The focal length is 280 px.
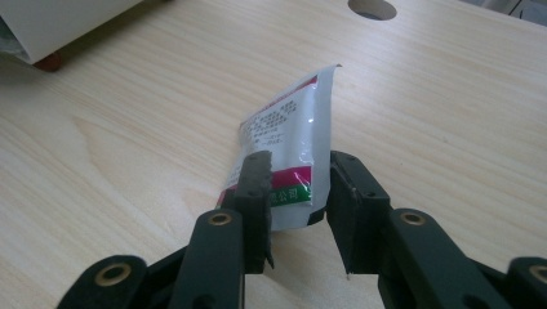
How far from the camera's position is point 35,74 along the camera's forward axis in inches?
7.17

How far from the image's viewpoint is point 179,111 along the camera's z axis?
17.5cm

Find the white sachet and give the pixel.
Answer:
[290, 146]

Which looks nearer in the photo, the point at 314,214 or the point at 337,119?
the point at 314,214

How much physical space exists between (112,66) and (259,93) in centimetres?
10.4

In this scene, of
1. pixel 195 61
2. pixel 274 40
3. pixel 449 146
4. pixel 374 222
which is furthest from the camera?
pixel 274 40

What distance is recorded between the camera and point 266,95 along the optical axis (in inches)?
7.47

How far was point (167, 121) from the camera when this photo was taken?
16.9 centimetres

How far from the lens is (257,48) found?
0.220 metres

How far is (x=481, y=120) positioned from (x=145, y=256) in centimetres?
22.7

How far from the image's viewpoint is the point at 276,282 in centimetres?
12.3

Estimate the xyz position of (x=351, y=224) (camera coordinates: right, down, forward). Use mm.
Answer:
(21, 19, 76)

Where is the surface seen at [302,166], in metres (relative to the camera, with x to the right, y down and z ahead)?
(0.009, 0.004, 0.089)

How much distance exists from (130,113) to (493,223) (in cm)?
21.5

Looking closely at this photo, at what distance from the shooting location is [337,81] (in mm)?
205

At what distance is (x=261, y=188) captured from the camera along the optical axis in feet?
0.250

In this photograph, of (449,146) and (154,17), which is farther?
(154,17)

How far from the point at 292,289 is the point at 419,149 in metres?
0.117
